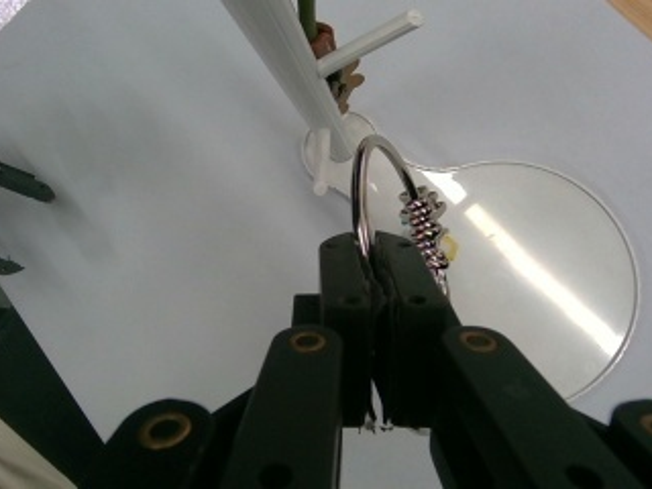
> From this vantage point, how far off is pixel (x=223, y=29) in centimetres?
~35.6 cm
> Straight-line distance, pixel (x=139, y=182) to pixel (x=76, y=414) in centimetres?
~25.3 cm
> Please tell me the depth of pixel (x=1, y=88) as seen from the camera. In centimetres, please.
~39.5 cm
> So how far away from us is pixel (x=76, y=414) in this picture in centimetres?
~44.1 cm
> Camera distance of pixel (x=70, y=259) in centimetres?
~37.5 cm
